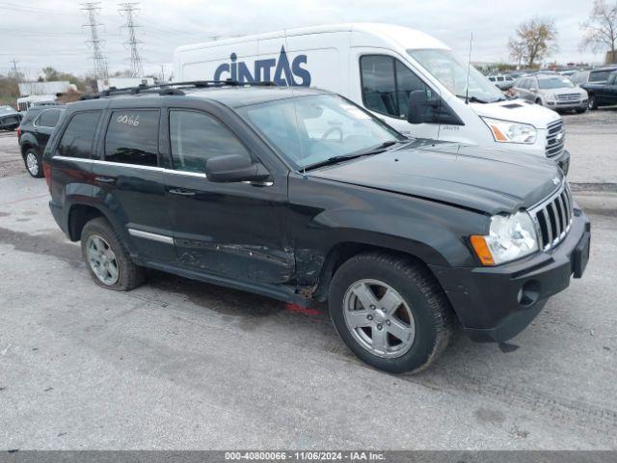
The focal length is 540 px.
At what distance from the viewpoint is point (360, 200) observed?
3.23 metres

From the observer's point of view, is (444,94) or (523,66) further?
(523,66)

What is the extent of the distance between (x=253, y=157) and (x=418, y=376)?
180cm

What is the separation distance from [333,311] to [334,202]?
28.6 inches

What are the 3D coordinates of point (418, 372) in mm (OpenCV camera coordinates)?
(690, 883, 3367)

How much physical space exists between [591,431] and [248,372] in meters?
2.02

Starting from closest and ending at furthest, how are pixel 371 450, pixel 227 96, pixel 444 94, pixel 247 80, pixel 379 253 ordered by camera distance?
pixel 371 450 → pixel 379 253 → pixel 227 96 → pixel 444 94 → pixel 247 80

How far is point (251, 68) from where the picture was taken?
30.2 ft

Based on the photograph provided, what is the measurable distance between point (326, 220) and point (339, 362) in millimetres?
981

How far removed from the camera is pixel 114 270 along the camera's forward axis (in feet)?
16.8

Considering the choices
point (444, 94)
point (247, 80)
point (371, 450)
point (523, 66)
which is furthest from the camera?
point (523, 66)

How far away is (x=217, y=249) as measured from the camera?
403cm

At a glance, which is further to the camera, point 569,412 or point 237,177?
point 237,177

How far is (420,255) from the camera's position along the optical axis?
3016 mm

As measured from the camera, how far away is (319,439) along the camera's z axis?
2867mm

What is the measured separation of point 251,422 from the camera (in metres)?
3.04

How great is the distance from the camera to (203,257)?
416 cm

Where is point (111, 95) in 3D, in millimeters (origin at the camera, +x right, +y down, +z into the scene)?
(-1921, -1329, 5246)

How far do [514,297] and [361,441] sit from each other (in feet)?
3.66

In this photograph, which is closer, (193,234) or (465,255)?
(465,255)

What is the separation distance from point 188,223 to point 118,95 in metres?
1.69

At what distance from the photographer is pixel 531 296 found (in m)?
2.96

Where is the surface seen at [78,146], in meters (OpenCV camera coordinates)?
(-2.16, -0.80, 5.05)
